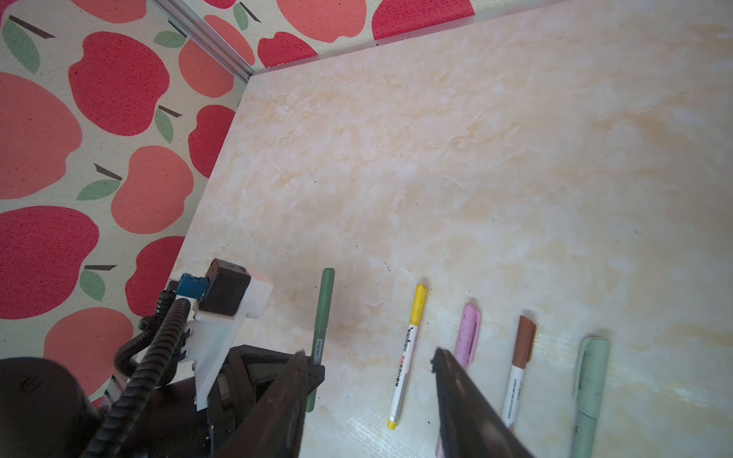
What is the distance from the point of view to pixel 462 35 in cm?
38.3

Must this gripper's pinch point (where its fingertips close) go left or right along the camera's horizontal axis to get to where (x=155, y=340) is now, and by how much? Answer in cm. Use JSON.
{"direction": "left", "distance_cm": 10.5}

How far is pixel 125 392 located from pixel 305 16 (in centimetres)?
59.8

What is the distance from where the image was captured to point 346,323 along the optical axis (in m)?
0.33

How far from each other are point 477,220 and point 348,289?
184 millimetres

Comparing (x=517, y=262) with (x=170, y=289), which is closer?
(x=170, y=289)

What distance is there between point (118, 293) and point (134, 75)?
431 mm

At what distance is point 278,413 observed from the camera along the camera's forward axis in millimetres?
66

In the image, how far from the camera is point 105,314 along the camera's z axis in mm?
533

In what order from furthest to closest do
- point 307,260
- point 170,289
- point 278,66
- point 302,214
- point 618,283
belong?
point 278,66 > point 302,214 > point 307,260 > point 618,283 > point 170,289

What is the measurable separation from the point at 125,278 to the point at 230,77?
0.52 meters

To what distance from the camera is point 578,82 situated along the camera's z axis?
28.8cm

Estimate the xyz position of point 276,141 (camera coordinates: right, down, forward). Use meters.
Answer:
(-0.194, -0.149, 0.530)

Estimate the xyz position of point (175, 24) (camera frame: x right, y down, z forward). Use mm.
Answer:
(-444, -409, 580)

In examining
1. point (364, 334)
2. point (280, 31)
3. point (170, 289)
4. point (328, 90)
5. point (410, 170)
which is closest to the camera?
point (170, 289)

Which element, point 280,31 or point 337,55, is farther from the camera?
point 280,31

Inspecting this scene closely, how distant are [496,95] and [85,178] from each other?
28.61 inches

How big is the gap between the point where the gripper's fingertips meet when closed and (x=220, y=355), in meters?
0.15

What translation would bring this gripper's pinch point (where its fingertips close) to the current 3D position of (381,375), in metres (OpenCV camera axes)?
(0.014, 0.120, 0.201)

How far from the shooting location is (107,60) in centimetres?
49.5

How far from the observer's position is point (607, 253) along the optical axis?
0.765 feet

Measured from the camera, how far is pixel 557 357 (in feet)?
0.75

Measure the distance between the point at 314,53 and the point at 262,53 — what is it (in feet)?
0.51

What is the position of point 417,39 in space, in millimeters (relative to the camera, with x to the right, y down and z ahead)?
(78, -277, 426)

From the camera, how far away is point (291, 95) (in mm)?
554

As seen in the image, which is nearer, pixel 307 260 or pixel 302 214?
pixel 307 260

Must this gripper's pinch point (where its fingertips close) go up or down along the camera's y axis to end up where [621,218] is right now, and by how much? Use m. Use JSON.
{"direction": "up", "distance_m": 0.049}
